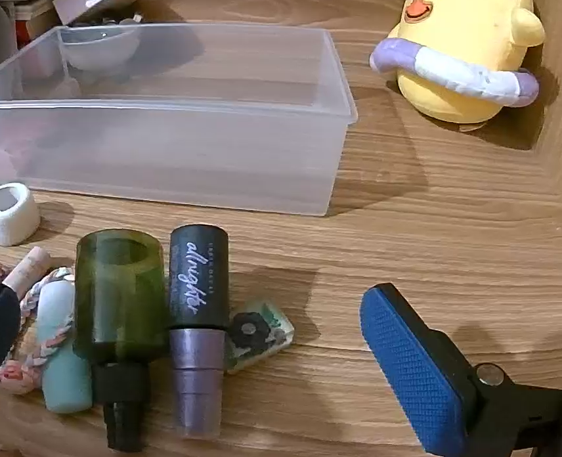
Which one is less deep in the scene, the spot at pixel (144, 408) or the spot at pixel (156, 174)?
The spot at pixel (144, 408).
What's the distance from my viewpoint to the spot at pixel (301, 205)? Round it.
Roughly 0.25 m.
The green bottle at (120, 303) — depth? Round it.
Roughly 0.15 m.
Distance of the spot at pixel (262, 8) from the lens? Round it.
Roughly 0.41 m.
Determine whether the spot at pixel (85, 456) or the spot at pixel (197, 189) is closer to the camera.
The spot at pixel (85, 456).
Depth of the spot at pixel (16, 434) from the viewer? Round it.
Roughly 0.14 m.
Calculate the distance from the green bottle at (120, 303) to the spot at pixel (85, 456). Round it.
Roughly 0.07 m.
